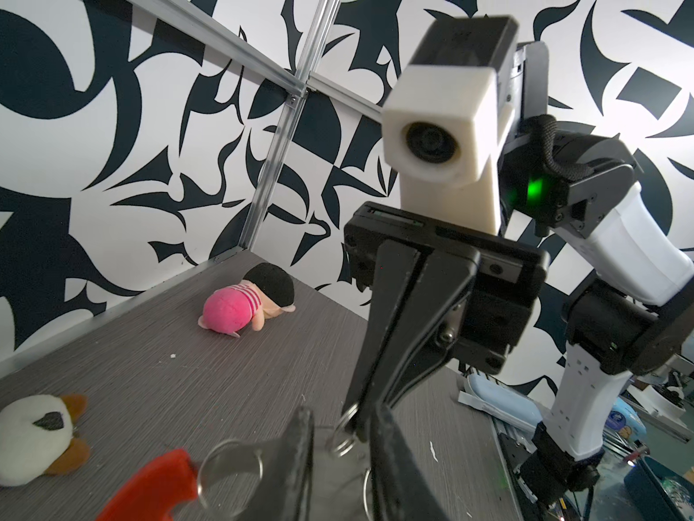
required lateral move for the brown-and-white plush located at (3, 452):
left
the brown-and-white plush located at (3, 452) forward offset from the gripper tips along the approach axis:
102 millimeters
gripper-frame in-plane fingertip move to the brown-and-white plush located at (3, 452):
left by 292 millimeters; down by 174 millimeters
